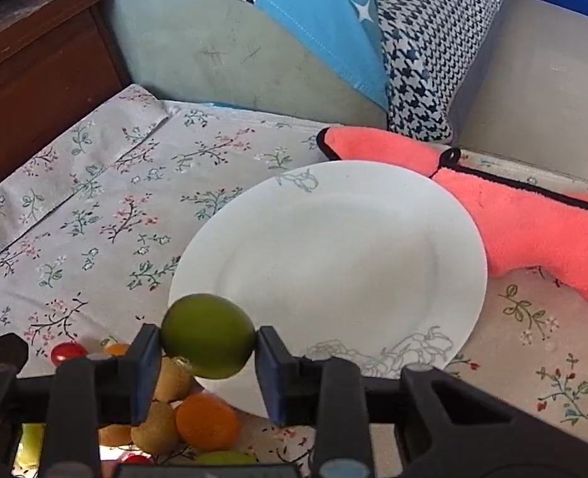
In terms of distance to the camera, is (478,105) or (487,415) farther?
(478,105)

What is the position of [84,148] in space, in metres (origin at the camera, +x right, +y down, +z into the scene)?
(-0.220, -0.097, 0.455)

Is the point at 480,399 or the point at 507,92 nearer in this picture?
the point at 480,399

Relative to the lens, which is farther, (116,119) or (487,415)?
(116,119)

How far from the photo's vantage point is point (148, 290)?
0.327 m

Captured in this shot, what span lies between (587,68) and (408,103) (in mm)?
936

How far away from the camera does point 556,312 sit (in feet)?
0.858

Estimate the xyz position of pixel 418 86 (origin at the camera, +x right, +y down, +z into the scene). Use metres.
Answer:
(0.146, -0.168, 0.498)

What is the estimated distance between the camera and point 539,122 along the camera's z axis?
0.926 metres

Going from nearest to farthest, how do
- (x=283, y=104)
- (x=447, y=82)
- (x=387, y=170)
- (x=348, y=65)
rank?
1. (x=387, y=170)
2. (x=348, y=65)
3. (x=283, y=104)
4. (x=447, y=82)

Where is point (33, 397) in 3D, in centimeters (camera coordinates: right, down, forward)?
(-5.0, 3.2, 7.9)

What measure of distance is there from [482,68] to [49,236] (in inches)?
36.46

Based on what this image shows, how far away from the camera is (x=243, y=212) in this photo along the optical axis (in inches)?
13.88

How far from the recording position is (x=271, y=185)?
36.3 cm

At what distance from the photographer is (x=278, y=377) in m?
0.102

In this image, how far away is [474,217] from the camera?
0.970 ft

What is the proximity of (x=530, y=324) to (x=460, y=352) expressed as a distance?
5.0 cm

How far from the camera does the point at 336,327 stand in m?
0.275

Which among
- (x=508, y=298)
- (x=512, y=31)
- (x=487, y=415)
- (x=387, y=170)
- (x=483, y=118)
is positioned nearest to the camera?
(x=487, y=415)

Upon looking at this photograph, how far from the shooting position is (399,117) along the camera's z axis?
1.669 ft

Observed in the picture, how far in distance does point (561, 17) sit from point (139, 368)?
173.1 centimetres

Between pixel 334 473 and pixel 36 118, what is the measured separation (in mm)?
497

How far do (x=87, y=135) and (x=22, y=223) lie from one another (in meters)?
0.120
